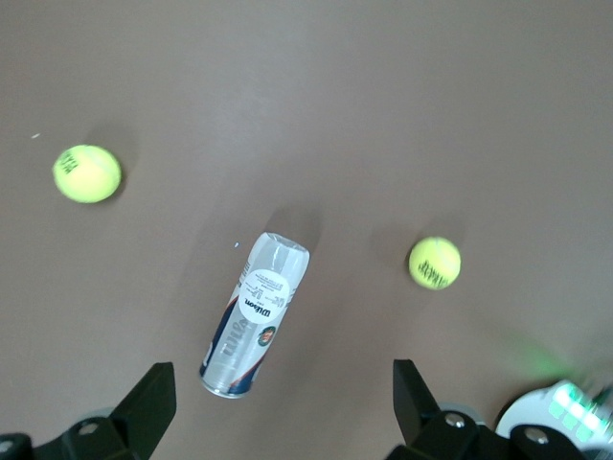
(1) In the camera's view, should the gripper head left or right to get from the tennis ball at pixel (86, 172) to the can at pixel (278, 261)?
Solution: Right
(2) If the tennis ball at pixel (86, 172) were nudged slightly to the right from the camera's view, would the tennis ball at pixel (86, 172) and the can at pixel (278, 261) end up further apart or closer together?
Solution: Closer together
